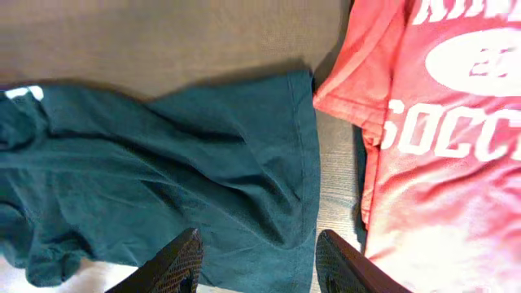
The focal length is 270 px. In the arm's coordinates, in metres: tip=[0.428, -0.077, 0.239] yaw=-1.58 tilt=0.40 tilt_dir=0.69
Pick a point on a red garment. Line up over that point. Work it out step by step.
Red garment: at (422, 84)
Spot straight below the gripper: (309, 152)
Offset right in the image ≈ 0.107 m
Offset up in the image ≈ 0.075 m
Image right, in the arm's axes = (cos(yaw), sin(yaw)) = (cos(-1.58), sin(-1.58)) = (-0.009, -1.000)
Image up, in the arm's axes = (-sin(yaw), cos(yaw)) = (1.000, -0.009)
Move = offset right * image right + offset up * image up = 0.107 * (-0.009, -1.000) + 0.075 * (1.000, -0.009) = (0.074, -0.108) m
Target = tip + move = (0.428, -0.077) + (0.074, -0.108) = (0.502, -0.185) m
Length of the move = sqrt(0.074^2 + (-0.108)^2) = 0.131 m
Lined up before the move (within 0.02 m)? 0.131 >= 0.02, so no
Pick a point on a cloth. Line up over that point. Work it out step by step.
Cloth: at (127, 171)
Spot straight below the gripper: (309, 152)
Offset right in the image ≈ -0.267 m
Offset up in the image ≈ -0.041 m
Image right, in the arm's axes = (cos(yaw), sin(yaw)) = (cos(-1.58), sin(-1.58)) = (-0.009, -1.000)
Image up, in the arm's axes = (-sin(yaw), cos(yaw)) = (1.000, -0.009)
Move = offset right * image right + offset up * image up = -0.267 * (-0.009, -1.000) + (-0.041) * (1.000, -0.009) = (-0.039, 0.267) m
Target = tip + move = (0.428, -0.077) + (-0.039, 0.267) = (0.389, 0.190) m
Length of the move = sqrt((-0.039)^2 + 0.267^2) = 0.270 m
Lined up before the move (within 0.02 m)? 0.270 >= 0.02, so no
